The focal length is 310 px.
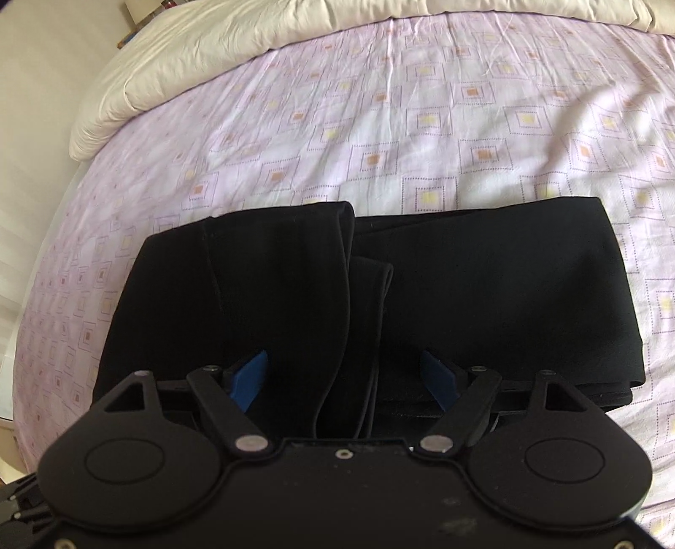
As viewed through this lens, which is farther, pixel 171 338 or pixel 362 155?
pixel 362 155

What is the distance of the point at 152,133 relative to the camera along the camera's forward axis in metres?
0.438

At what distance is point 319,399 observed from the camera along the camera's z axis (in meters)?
0.136

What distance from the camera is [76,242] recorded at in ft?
1.319

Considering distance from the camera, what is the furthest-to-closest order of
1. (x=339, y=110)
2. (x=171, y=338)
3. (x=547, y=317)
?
1. (x=339, y=110)
2. (x=171, y=338)
3. (x=547, y=317)

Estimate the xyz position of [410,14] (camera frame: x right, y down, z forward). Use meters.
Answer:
(0.090, -0.367, 0.314)

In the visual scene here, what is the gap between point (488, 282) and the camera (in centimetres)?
16.6

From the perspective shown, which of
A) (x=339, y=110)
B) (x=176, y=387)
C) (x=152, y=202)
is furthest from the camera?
(x=152, y=202)

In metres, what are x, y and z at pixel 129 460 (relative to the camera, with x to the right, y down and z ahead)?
(-0.042, 0.035, 0.043)

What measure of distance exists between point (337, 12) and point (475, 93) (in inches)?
9.62

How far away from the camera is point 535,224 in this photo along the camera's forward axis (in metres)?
0.168

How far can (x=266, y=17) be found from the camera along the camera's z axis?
1.075 ft

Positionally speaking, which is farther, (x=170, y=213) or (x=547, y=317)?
(x=170, y=213)

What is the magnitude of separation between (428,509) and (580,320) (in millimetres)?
156

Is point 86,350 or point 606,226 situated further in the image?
point 86,350

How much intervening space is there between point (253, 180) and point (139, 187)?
0.231 metres

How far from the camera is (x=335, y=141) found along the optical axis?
0.847 feet

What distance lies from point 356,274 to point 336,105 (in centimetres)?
21.3

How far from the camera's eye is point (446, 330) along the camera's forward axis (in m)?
0.162

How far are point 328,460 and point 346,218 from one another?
12.8 centimetres

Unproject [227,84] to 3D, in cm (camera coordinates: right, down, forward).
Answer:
(-18.2, -30.1, 39.6)

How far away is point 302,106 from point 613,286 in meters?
0.321

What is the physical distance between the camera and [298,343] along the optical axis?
0.149m
